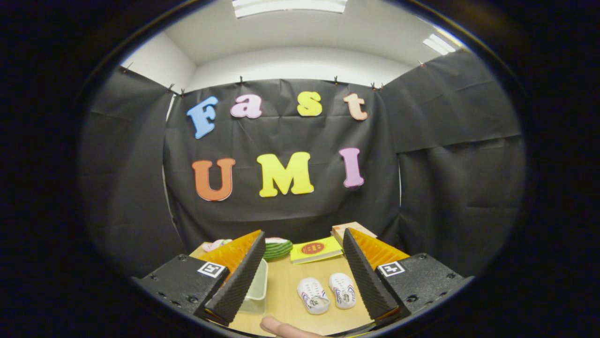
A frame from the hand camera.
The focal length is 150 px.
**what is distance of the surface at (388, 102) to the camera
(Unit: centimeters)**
105.0

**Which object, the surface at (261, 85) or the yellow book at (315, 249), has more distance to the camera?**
surface at (261, 85)

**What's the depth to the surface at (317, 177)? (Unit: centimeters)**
100.7

